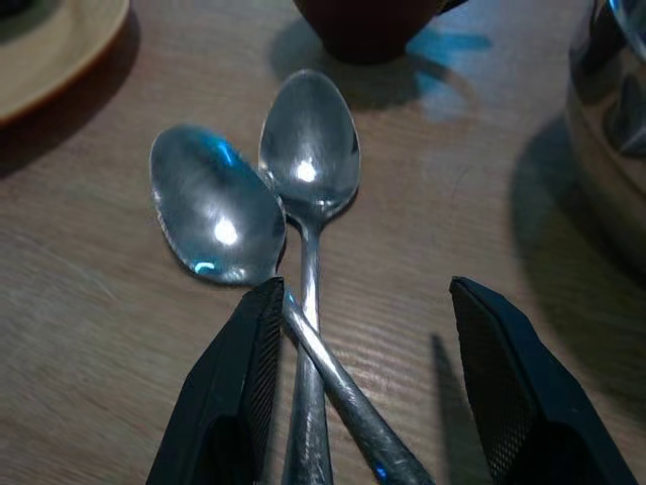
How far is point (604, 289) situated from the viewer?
5.63 inches

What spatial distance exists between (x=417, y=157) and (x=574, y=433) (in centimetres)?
13.4

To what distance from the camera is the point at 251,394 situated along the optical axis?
0.233ft

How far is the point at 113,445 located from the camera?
0.393 ft

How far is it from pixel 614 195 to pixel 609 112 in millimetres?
23

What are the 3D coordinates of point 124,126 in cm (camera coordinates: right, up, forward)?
(-9.4, 5.2, 19.4)

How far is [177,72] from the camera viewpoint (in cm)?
21.6

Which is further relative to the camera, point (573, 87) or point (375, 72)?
point (375, 72)

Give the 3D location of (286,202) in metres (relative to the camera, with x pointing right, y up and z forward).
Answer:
(-0.014, 0.014, 0.158)

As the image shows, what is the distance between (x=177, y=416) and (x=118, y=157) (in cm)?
15.0

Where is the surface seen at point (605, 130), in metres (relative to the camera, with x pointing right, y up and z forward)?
(0.075, 0.029, 0.110)

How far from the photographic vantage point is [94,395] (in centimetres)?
12.7

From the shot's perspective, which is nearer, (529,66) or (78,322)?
(78,322)

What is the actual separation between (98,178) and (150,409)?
4.07 inches

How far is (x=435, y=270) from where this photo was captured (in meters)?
0.149

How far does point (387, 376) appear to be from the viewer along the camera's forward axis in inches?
5.09

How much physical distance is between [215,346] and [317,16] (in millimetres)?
156

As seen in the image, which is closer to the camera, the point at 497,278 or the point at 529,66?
the point at 497,278

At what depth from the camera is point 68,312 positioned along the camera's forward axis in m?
0.142

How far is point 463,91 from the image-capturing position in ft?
0.669

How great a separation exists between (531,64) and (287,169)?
0.148m
